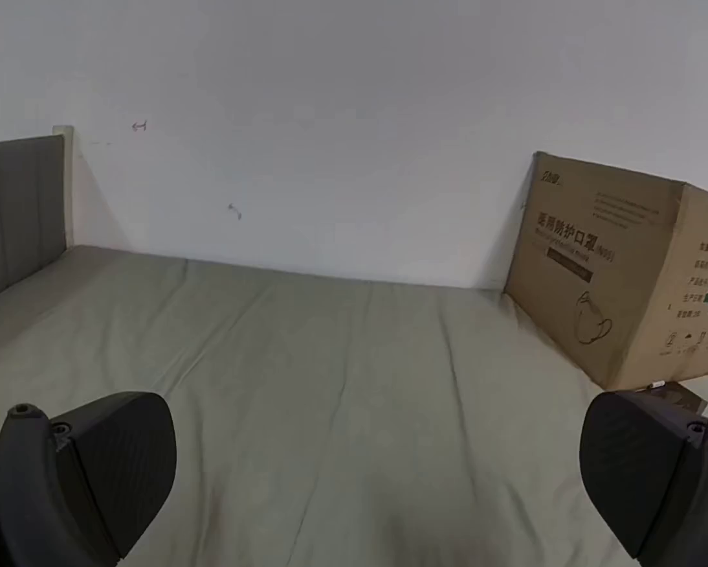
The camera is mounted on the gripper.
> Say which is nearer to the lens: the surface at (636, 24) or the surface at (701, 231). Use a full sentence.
Out of the surface at (636, 24) and the surface at (701, 231), closest to the camera is the surface at (701, 231).
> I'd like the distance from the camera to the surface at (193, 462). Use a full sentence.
From where the picture was taken, the surface at (193, 462) is about 451 mm away.
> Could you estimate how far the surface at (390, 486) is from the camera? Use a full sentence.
As far as I can tell, the surface at (390, 486) is 475 mm from the camera.
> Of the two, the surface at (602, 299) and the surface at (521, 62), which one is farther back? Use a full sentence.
Between the surface at (521, 62) and the surface at (602, 299), the one that lies farther from the camera is the surface at (521, 62).
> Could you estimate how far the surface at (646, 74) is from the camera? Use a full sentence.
The surface at (646, 74) is at a depth of 927 mm.
